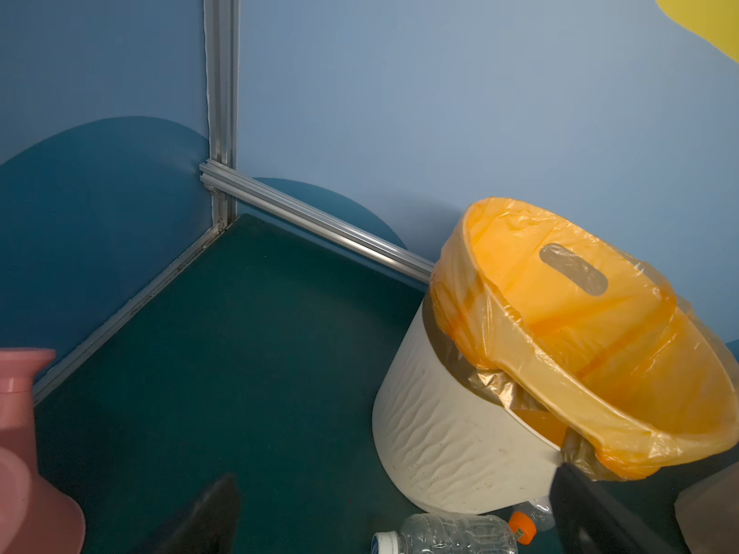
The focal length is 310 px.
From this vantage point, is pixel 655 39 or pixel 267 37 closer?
pixel 655 39

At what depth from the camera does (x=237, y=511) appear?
9.1 cm

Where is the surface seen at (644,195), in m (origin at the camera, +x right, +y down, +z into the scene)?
(0.416, -0.114, 0.453)

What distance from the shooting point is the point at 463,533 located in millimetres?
320

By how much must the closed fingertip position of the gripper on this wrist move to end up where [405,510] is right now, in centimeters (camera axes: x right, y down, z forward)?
(4.0, 21.2, 27.3)

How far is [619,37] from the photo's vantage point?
1.204 feet

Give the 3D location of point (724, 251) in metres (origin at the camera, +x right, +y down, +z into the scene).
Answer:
(0.574, -0.040, 0.470)

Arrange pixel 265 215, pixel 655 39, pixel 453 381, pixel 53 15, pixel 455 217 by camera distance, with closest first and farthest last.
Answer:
pixel 453 381 → pixel 53 15 → pixel 655 39 → pixel 455 217 → pixel 265 215

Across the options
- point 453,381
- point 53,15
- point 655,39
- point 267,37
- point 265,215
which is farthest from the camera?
point 265,215

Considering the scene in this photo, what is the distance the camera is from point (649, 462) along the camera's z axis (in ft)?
0.56

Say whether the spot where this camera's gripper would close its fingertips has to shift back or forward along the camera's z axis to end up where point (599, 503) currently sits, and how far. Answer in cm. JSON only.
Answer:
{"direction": "back", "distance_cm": 2.3}

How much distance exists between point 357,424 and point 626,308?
357mm

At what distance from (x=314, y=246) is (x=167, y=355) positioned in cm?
31.3

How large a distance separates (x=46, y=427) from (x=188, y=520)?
0.39m

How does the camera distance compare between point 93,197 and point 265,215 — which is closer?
point 93,197

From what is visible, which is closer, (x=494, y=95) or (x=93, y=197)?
(x=93, y=197)

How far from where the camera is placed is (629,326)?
0.33 meters

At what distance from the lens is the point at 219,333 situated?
1.473 feet

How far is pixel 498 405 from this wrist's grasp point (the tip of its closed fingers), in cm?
16.1

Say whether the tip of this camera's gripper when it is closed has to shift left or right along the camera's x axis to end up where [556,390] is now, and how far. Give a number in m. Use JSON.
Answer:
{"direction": "right", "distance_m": 0.112}

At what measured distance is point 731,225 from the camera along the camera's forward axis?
1.468ft

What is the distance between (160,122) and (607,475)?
0.58 m

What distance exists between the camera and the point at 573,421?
0.18 metres

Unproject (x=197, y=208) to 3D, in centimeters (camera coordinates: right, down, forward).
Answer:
(-29.5, -10.8, 56.9)

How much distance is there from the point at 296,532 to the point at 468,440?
0.21m

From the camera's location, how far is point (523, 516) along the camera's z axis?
1.169 feet

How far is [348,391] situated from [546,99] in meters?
0.46
